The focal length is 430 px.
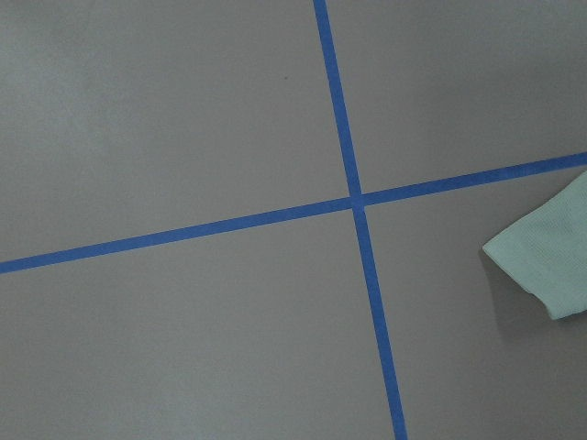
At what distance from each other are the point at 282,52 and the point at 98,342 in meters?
0.293

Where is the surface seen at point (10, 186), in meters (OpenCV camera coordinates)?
(-0.251, -0.032, 0.376)

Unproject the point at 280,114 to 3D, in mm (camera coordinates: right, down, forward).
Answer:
(-11, -90, 355)

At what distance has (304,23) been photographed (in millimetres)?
354

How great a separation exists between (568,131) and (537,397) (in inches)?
8.31

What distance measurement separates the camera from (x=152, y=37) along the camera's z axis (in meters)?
0.366

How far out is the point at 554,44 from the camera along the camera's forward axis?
33.5 cm

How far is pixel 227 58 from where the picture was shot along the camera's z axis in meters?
0.359

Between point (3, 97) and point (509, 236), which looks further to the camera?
point (3, 97)

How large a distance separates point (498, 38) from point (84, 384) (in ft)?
1.475

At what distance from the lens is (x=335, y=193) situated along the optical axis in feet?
1.149

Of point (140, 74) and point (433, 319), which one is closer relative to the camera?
point (433, 319)

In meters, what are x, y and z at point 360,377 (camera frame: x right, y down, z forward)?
(0.054, 0.126, 0.348)

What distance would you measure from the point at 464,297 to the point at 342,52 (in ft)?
0.728

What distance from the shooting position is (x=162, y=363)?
36.3 centimetres

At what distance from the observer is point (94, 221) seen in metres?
0.369

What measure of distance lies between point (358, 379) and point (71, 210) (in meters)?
0.283

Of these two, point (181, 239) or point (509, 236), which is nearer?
point (509, 236)

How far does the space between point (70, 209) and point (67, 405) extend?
0.171 m

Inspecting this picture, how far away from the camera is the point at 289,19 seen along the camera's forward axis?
355 mm

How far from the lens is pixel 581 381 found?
0.332m
